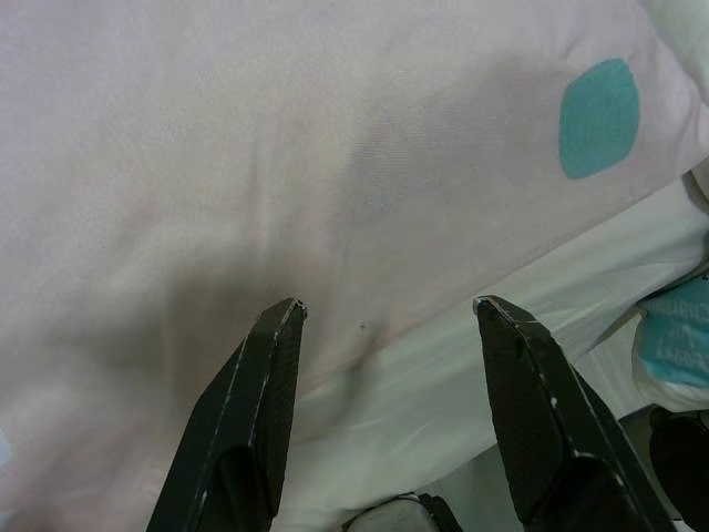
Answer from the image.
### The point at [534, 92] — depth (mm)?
I'd estimate 152 mm.

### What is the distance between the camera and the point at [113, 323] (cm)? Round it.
I'd say 12 cm.

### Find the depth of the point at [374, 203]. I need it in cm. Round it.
The camera is 14 cm from the point at [374, 203].

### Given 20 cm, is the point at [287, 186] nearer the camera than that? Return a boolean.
True

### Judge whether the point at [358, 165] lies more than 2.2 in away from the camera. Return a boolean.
True

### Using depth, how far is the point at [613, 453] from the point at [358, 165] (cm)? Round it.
The distance is about 10 cm.

